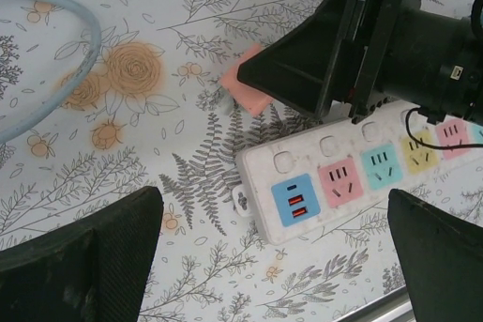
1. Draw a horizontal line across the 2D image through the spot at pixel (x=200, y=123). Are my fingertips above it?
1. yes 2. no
2. no
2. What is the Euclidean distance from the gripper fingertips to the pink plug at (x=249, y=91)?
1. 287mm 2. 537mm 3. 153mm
3. 153mm
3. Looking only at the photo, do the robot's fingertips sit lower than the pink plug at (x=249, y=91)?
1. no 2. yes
2. yes
